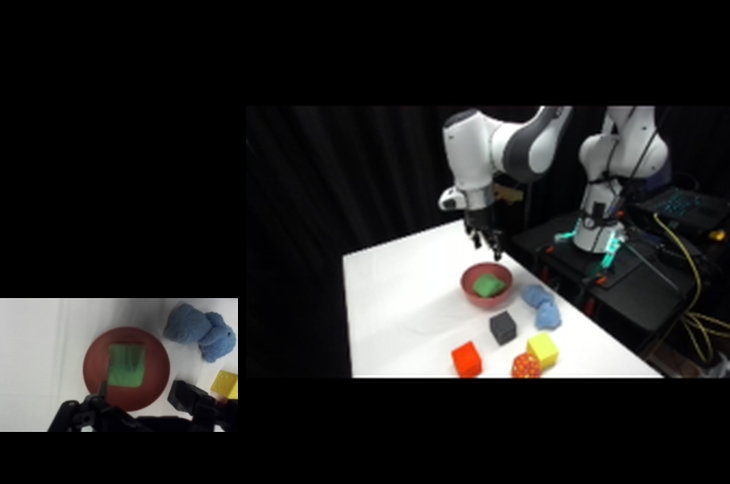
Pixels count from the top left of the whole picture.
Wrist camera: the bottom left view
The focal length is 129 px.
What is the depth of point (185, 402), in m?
0.132
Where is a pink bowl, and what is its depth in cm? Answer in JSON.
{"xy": [153, 386], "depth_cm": 28.9}
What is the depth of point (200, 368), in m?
0.322
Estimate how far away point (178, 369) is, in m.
0.321
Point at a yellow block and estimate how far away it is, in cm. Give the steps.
Position in the image: (225, 383)
Edges: (223, 370), (223, 397)
Apparent size = 397 - 370 = 27 px
Physical size ≈ 6.4 cm
Depth = focal length · physical size / apparent size = 129 · 6.4 / 27 = 30.6 cm
